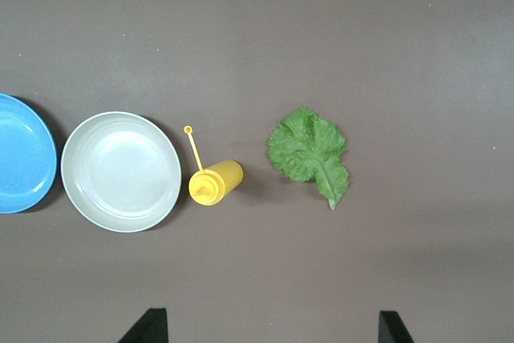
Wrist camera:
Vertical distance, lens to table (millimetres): 597
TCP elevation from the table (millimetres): 445
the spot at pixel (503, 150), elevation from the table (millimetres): 0
